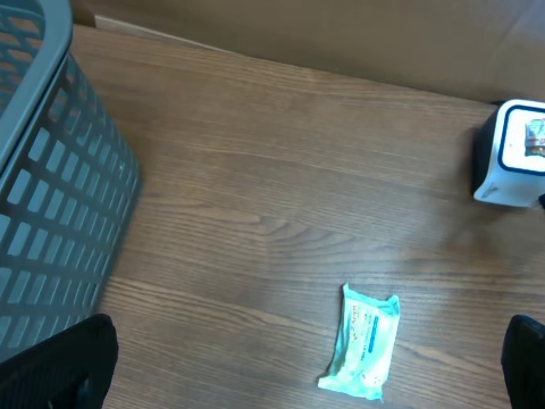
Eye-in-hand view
### From the surface at (220, 290), how far is the surface at (319, 202)?
0.18 meters

### Camera distance of the surface at (319, 202)?
0.52 meters

### Does the surface at (487, 324) sit beyond the 0.91 meters mark from the camera?
no

### Report the depth value at the surface at (6, 305).
0.31 meters

### If you stretched a string from the surface at (258, 126) straight to the surface at (6, 305), how long would it be?
0.37 meters

